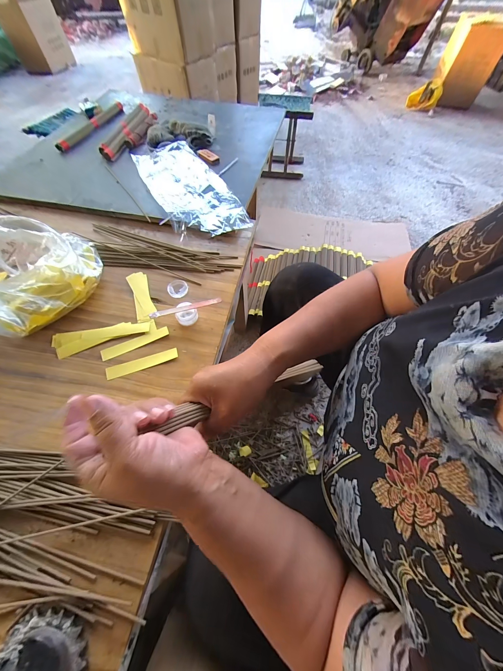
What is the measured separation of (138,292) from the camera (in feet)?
1.470

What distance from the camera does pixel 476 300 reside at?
152mm

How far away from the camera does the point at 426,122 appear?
1.693 meters

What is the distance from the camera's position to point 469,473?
0.128 metres

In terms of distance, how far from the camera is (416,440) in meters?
0.159

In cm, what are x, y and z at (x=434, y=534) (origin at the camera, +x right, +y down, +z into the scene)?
(9.8, 10.6, 12.7)

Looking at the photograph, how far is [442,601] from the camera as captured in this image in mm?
114

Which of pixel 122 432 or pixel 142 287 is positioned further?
pixel 142 287

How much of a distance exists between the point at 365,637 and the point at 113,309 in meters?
0.499

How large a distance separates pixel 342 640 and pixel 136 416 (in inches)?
8.73

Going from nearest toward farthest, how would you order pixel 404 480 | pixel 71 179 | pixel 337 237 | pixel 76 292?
pixel 404 480
pixel 76 292
pixel 71 179
pixel 337 237

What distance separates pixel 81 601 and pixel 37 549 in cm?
7.6

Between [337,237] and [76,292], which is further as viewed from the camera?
[337,237]

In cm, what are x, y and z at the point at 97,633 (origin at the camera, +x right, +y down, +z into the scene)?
(-15.2, 29.5, 23.4)

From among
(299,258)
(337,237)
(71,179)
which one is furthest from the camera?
(337,237)

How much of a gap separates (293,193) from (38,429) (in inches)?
56.71

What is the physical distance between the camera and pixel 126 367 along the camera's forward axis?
0.380 m

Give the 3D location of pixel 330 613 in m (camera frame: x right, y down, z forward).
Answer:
(0.062, 0.217, 0.184)

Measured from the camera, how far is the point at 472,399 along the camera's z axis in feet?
0.417

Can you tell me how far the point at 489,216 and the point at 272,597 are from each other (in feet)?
1.091

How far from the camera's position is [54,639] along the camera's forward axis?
0.223 m

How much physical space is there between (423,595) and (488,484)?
66mm

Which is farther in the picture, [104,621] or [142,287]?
[142,287]
